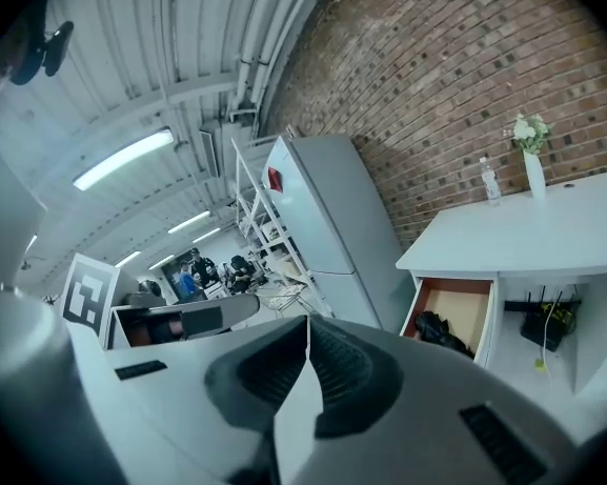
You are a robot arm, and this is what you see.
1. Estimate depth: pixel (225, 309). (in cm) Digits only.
13.3
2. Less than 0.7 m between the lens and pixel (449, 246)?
Yes
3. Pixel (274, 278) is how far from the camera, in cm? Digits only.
298.8
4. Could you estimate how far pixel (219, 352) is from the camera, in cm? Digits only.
5.8
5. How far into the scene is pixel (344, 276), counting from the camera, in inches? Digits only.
35.5
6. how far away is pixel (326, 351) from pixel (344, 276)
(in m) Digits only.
0.858
